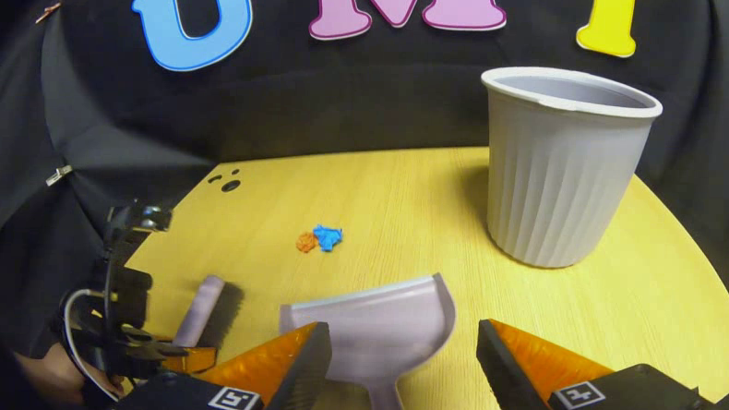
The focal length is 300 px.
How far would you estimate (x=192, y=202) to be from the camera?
640mm

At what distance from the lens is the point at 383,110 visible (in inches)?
23.60

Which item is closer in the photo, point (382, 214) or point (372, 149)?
point (382, 214)

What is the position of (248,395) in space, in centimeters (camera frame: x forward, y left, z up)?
(7.0, 4.0, -6.9)

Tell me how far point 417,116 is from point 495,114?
0.322m

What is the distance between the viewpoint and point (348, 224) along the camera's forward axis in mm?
480

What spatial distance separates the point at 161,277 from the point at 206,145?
44.3cm

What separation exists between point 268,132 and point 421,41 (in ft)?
1.386

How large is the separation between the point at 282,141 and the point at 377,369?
0.604 m

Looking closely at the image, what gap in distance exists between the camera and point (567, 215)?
26.4 centimetres

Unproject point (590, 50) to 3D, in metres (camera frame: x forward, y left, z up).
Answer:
(0.387, -0.450, 0.364)

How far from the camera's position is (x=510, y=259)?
0.358 meters

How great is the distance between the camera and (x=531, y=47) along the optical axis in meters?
0.428

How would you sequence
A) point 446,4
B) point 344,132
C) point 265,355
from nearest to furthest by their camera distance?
point 265,355
point 446,4
point 344,132

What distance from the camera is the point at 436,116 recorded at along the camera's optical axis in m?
0.592

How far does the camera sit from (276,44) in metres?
0.502

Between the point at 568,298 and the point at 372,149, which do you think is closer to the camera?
the point at 568,298

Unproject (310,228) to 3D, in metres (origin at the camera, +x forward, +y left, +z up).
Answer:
(0.488, 0.091, -0.045)

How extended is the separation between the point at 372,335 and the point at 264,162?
60.4 centimetres

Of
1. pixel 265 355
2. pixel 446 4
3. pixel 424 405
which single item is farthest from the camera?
pixel 446 4

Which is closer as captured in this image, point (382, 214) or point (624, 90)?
point (624, 90)

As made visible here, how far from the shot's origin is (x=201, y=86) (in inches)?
23.05

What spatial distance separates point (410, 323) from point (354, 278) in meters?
0.107
